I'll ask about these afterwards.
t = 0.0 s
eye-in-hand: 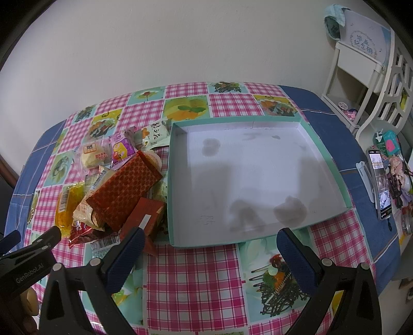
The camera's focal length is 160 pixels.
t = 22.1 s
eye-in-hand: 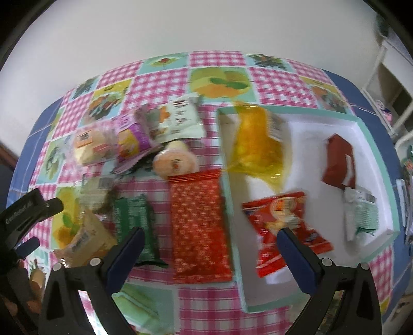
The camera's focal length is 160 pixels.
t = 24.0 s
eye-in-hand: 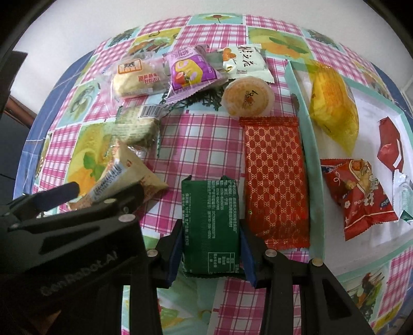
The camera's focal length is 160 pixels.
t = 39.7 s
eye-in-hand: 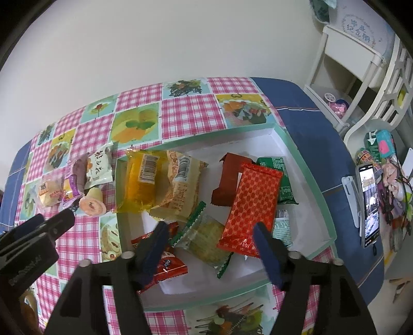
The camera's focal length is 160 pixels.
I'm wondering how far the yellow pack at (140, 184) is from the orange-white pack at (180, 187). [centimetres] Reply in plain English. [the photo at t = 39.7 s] Straight line: 5.4 centimeters.
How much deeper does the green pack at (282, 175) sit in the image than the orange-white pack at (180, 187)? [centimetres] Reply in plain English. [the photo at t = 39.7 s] The green pack at (282, 175) is 2.9 centimeters farther back.
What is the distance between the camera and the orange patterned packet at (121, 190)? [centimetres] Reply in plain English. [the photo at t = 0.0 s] Maybe 20.0 centimeters.
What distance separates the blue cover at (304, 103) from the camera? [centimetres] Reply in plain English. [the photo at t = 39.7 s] It's about 36.6 centimeters away.
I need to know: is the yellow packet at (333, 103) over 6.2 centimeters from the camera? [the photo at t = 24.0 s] Yes.
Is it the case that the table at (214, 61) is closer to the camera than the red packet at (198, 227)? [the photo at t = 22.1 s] No.
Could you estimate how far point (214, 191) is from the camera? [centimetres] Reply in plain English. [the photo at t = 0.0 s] Depth: 24.5 centimeters.
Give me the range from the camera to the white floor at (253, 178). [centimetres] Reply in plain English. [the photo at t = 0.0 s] Looks like 25.6 centimeters.
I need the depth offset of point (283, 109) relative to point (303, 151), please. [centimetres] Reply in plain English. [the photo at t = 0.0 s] About 7.9 centimeters further away.
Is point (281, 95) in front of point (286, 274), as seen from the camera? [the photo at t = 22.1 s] No.
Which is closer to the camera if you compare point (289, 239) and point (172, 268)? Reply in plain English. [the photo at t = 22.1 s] Point (289, 239) is the nearer one.
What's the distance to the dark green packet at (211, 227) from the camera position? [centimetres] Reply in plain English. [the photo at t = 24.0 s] 10.3 centimeters from the camera.
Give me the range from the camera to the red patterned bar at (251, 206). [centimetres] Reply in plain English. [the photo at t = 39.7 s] Its depth is about 18.8 centimeters.
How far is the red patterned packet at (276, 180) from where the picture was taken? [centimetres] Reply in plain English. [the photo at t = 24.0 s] It's roughly 12.3 centimeters from the lens.
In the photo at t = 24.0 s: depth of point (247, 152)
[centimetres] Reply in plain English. I'd estimate 13.2 centimeters.
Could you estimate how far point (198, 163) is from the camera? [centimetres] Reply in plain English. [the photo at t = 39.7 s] Maybe 21.8 centimeters.
